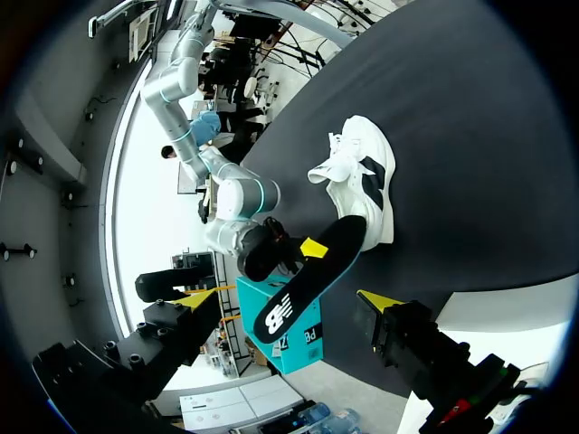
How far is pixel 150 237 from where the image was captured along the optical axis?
8.320ft

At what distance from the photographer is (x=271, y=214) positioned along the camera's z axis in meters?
0.818

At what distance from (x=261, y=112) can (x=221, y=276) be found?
2.829 metres

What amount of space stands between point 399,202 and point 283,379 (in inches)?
141.35

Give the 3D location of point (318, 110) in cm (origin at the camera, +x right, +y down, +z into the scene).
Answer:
(9.6, -34.3, 51.5)

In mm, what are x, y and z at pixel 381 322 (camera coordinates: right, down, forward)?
(39, 42, 64)

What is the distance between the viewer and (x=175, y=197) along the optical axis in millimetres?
2824

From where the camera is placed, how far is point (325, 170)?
30.4cm

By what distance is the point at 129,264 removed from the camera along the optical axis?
227.4 cm

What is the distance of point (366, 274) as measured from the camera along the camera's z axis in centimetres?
40.7

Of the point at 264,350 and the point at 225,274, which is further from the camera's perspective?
the point at 225,274

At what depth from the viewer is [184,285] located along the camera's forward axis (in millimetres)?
1961

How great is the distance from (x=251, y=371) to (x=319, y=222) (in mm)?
3507

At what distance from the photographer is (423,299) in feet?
0.913

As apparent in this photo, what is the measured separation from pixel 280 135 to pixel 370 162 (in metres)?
0.506

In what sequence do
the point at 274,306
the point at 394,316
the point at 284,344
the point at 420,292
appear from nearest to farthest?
1. the point at 394,316
2. the point at 274,306
3. the point at 420,292
4. the point at 284,344

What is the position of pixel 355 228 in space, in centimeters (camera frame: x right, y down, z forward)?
(11.1, 1.1, 30.3)

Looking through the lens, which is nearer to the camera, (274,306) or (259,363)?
(274,306)

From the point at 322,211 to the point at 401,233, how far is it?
0.811ft

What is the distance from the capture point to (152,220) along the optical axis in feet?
8.470

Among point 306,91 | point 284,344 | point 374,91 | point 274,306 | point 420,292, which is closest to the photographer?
point 274,306

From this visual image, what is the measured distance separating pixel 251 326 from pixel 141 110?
429.3 cm

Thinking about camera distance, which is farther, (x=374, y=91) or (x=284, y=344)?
(x=284, y=344)
